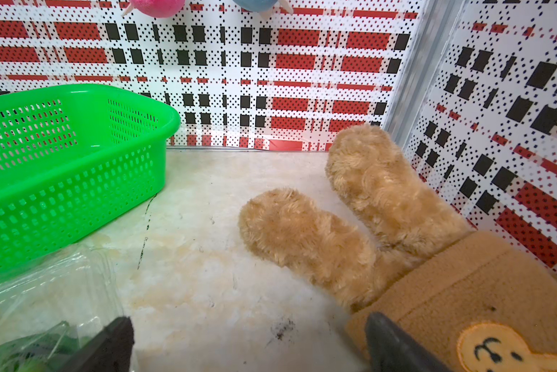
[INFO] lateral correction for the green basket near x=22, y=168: Left.
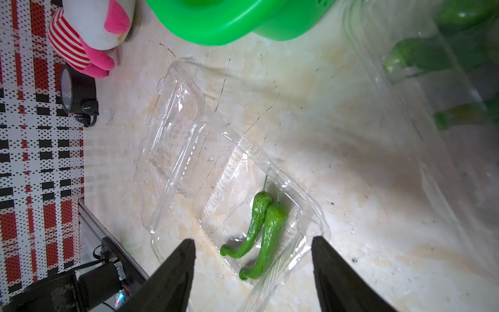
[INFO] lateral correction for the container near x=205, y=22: Left.
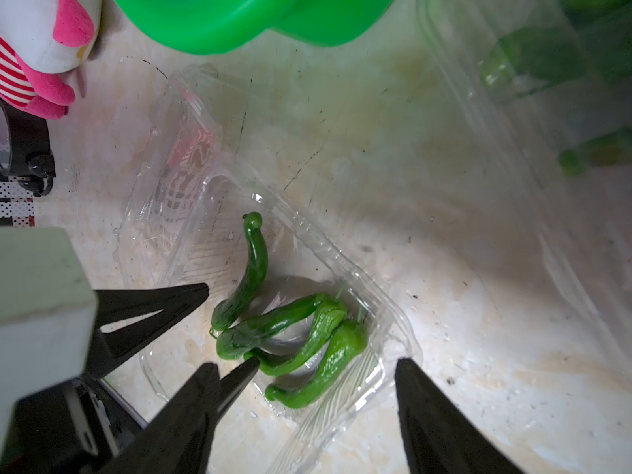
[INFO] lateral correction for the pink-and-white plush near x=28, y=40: Left.
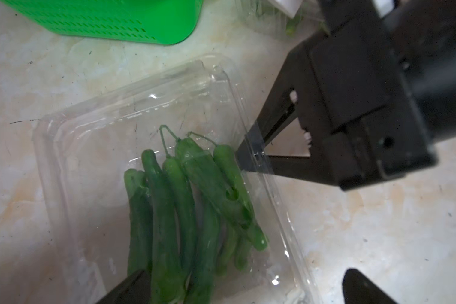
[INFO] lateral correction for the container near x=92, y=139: Left.
